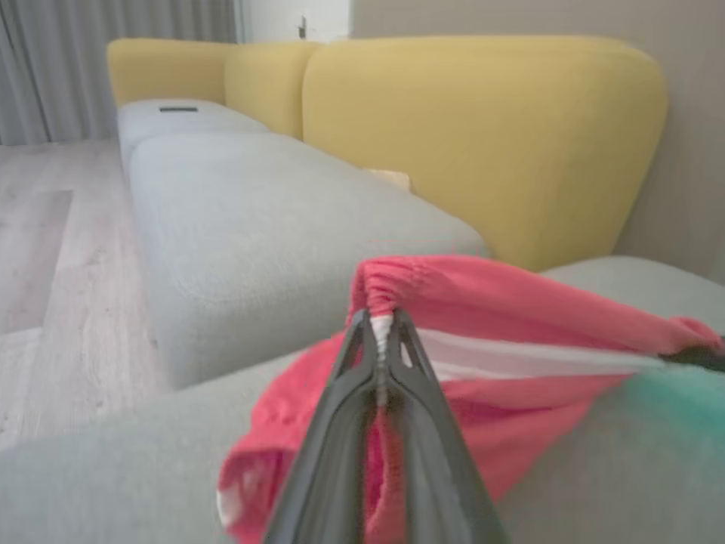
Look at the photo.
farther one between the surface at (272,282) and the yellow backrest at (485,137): The yellow backrest at (485,137).
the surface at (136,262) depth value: 1210 mm.
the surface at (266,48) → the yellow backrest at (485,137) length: 1429 mm.
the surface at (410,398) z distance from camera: 74 mm.
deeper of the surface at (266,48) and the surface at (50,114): The surface at (50,114).
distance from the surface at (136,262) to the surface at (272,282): 943 mm.
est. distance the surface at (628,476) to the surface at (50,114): 3757 mm.
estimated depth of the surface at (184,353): 472 mm.
